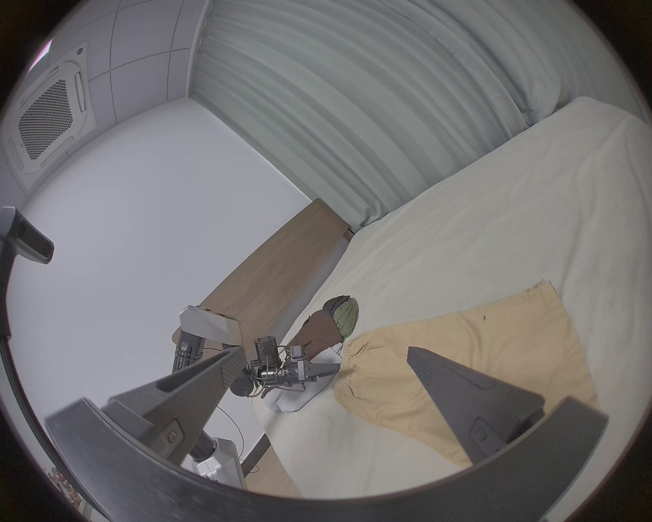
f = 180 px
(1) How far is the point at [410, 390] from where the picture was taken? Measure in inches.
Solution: I'd estimate 9.9 inches.
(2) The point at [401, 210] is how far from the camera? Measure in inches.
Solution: I'd estimate 43.4 inches.
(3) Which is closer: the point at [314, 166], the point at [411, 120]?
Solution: That would be the point at [411, 120].
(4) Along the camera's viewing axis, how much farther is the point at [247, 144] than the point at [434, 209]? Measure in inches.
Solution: The point at [247, 144] is 26.5 inches farther back.
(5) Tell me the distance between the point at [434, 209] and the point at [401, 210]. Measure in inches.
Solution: Estimated: 14.7 inches.
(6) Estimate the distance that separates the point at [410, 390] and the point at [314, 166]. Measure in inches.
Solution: Straight line: 57.6 inches.
